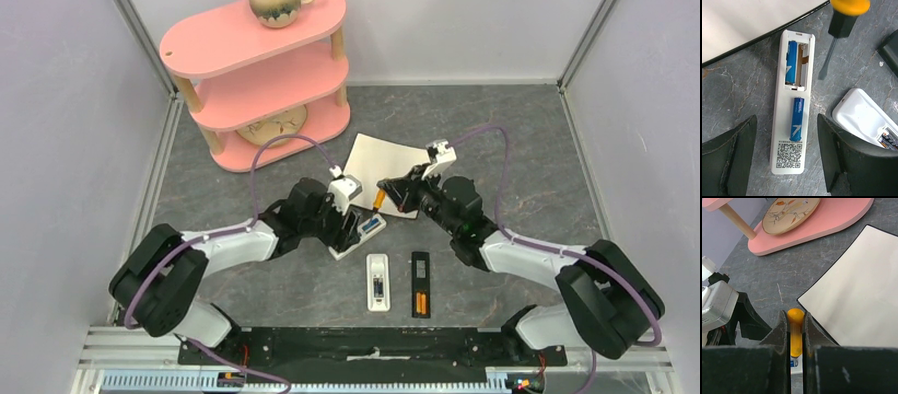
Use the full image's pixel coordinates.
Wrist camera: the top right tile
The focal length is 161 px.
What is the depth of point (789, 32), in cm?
16.2
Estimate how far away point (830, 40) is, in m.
0.193
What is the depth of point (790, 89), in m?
0.164
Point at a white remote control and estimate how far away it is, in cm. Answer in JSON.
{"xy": [792, 102], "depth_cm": 16.4}
